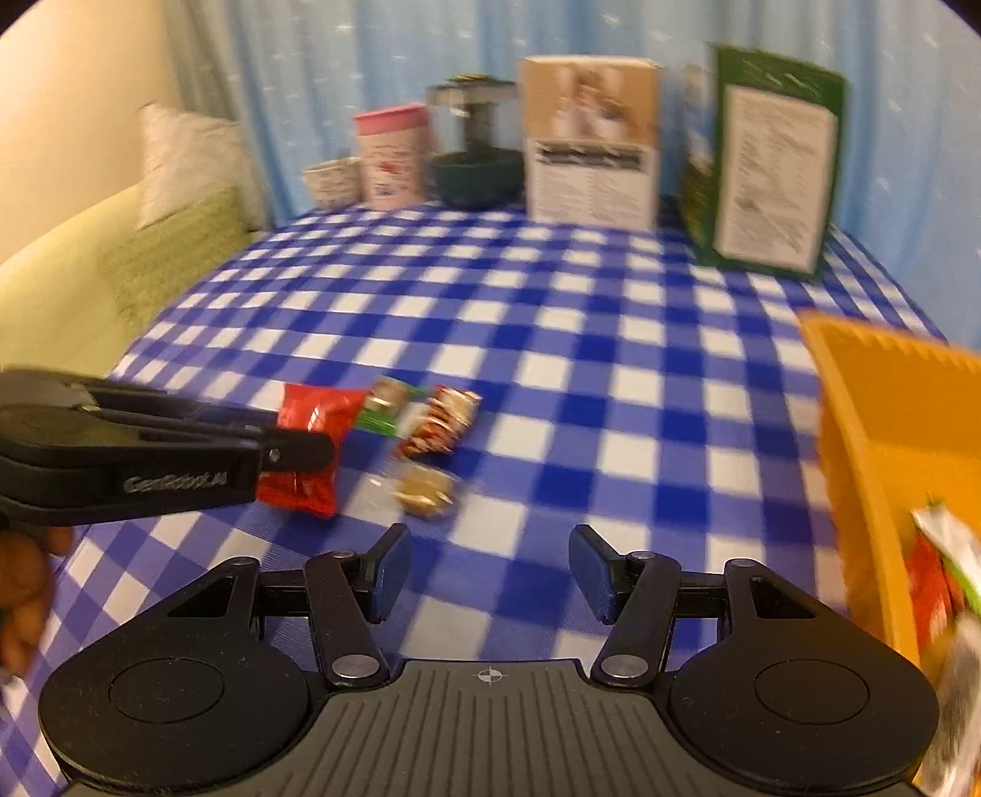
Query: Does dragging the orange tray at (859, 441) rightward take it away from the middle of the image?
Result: yes
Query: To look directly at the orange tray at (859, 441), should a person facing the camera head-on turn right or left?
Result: left
